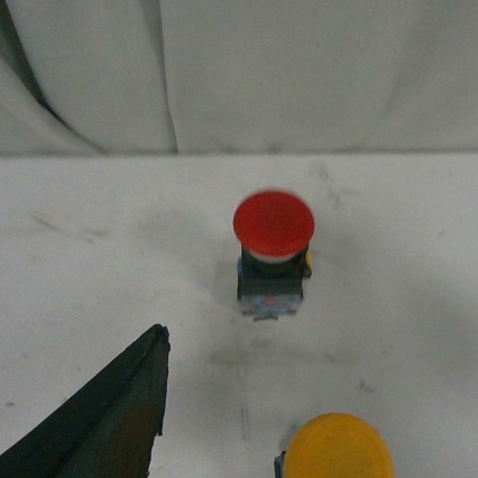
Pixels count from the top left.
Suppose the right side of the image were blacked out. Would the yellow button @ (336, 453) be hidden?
yes

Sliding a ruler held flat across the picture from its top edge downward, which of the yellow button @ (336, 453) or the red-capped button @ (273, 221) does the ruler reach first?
the red-capped button

